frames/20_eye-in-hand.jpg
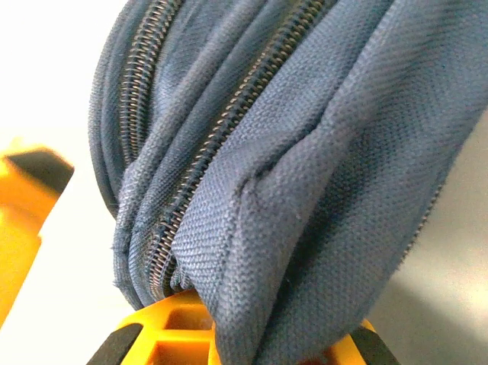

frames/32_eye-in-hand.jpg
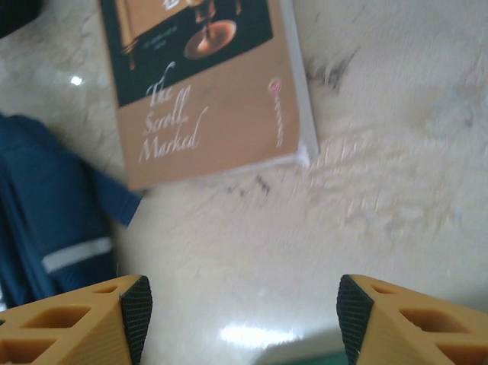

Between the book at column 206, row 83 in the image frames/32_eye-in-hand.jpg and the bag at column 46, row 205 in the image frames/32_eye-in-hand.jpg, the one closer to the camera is the book.
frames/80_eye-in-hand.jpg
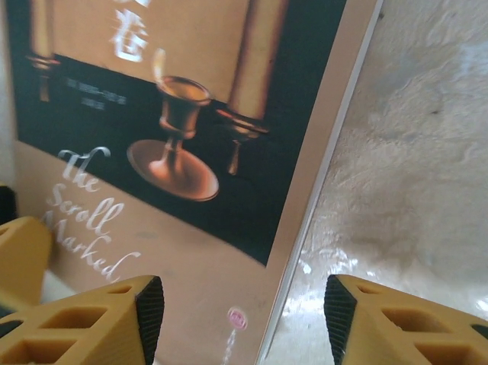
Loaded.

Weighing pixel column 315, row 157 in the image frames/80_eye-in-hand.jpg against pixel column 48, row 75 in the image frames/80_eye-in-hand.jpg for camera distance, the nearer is pixel column 315, row 157 in the image frames/80_eye-in-hand.jpg.
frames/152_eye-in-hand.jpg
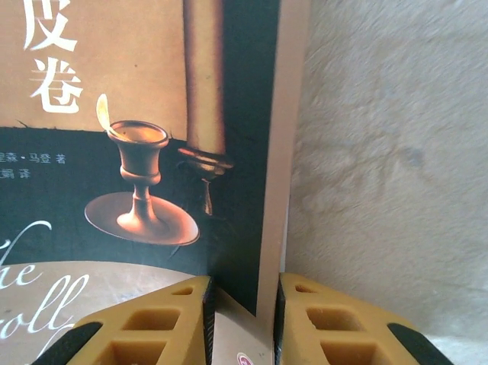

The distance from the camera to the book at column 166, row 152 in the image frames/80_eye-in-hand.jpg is 4.3 inches.
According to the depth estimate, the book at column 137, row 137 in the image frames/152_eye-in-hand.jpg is 3.2 inches from the camera.
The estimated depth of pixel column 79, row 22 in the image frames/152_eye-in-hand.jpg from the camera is 3.0 inches.
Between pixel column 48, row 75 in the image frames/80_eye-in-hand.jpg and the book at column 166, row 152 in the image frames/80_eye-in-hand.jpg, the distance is 2.5 inches.
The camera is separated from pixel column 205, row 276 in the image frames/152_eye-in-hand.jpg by 3.4 inches.
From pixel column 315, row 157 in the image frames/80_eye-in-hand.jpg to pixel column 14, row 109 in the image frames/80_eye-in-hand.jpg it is 5.5 inches.
